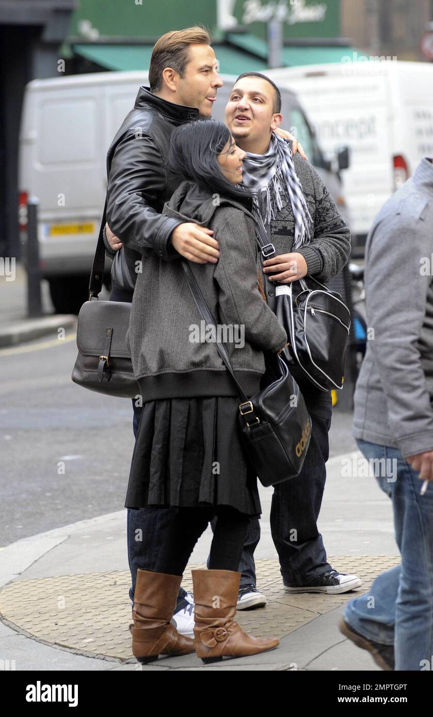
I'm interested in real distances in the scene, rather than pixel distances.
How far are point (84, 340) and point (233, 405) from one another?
717mm

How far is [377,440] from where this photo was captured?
3.09 meters

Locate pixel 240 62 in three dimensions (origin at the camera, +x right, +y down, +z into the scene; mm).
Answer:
(467, -5823, 23312)

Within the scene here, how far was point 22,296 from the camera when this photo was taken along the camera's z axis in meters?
17.2

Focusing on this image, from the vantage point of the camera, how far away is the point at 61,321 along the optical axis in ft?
45.5

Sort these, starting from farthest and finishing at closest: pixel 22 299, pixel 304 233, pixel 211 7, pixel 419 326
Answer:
1. pixel 211 7
2. pixel 22 299
3. pixel 304 233
4. pixel 419 326

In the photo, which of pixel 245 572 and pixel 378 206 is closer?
pixel 245 572

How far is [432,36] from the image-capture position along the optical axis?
17594 millimetres

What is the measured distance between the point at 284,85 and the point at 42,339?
604 cm

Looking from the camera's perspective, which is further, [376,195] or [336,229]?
[376,195]

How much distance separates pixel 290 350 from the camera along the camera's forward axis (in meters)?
3.97

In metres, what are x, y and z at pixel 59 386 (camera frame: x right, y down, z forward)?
(-1.33, 0.24, 10.05)

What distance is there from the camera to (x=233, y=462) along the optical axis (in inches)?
138

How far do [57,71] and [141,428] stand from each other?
19.2 m

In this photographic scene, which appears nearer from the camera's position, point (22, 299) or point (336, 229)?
point (336, 229)

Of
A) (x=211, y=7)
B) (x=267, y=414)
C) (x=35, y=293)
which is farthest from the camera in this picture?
(x=211, y=7)

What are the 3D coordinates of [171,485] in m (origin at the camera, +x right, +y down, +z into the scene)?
(-0.13, 0.38, 3.51)

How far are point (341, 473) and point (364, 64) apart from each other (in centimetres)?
1138

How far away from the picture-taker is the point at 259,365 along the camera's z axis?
359cm

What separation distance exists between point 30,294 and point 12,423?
5955mm

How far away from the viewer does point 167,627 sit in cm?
376

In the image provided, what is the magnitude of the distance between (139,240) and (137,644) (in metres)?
1.26

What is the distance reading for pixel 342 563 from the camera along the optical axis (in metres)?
4.72
